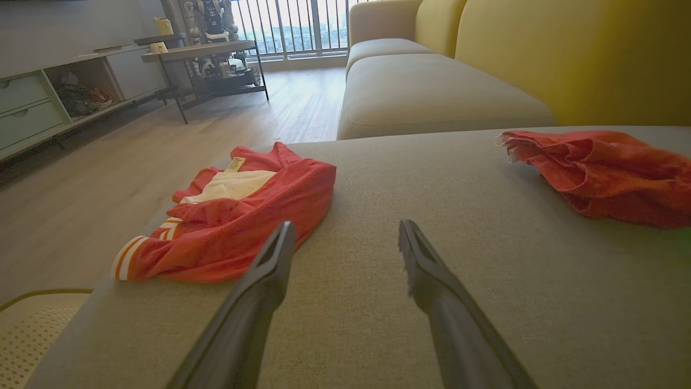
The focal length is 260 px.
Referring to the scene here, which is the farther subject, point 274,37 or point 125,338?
point 274,37

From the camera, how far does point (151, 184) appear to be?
1.234 metres

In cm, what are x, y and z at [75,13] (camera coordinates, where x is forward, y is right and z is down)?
(191.8, -216.5, -152.6)

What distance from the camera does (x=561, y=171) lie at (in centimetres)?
25.1

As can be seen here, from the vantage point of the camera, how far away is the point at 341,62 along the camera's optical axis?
359.1cm

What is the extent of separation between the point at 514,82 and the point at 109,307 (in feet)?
3.814

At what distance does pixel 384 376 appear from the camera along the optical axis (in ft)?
0.563

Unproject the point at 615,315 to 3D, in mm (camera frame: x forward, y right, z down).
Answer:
(183, 196, 80)

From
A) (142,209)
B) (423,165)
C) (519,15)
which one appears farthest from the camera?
(142,209)

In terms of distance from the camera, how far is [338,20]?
3.476 m

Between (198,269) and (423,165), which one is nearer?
(198,269)

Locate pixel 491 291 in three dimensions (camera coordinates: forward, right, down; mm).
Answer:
(205, 113, 68)

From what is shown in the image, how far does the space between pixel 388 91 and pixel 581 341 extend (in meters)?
0.771

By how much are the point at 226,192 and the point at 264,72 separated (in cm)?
390.2

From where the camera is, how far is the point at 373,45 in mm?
2056

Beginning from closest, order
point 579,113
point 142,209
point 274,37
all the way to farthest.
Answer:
point 579,113 → point 142,209 → point 274,37

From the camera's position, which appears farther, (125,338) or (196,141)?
(196,141)

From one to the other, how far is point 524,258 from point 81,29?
3.252 metres

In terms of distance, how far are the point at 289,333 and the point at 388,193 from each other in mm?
186

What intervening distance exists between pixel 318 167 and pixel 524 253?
20.8 centimetres

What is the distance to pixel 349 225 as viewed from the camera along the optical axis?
0.274 meters

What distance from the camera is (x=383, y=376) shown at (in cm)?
17.2

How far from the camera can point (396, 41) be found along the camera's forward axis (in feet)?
7.024
